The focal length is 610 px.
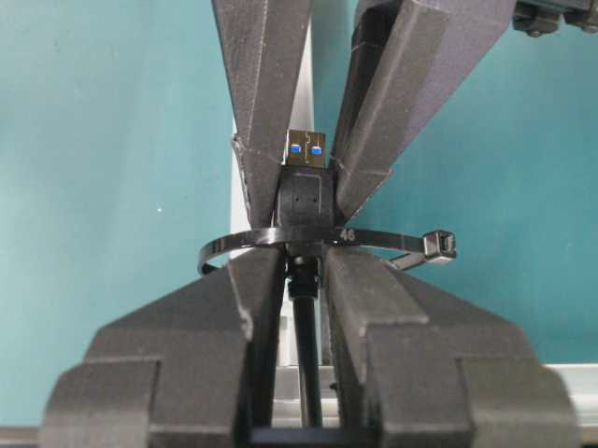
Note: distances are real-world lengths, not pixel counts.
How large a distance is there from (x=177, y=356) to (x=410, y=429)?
0.029 metres

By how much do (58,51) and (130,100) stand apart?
4.1cm

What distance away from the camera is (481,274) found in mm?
236

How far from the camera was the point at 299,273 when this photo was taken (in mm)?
161

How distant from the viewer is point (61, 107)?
252mm

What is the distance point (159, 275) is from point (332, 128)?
0.311 feet

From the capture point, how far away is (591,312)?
0.765 ft

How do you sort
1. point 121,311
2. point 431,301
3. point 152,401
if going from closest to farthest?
point 152,401 < point 431,301 < point 121,311

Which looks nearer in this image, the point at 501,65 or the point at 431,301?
the point at 431,301

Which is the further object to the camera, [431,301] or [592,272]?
[592,272]

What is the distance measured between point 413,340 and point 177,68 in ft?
0.703

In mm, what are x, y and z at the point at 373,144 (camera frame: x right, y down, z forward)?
(17, -19, 132)

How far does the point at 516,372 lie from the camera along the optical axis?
7.3 centimetres

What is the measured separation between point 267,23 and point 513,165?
0.178 m

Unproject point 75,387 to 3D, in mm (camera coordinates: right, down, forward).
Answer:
(-25, 18, 70)

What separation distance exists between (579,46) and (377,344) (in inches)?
10.29

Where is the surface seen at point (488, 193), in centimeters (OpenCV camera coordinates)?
(8.0, -1.6, 25.0)

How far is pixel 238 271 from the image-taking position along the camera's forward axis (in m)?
0.118

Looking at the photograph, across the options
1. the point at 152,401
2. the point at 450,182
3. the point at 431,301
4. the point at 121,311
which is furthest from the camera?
the point at 450,182

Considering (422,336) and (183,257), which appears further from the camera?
(183,257)

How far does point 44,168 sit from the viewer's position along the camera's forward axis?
9.49 inches

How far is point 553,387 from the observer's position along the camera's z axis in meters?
0.071

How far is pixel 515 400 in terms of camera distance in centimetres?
6.9
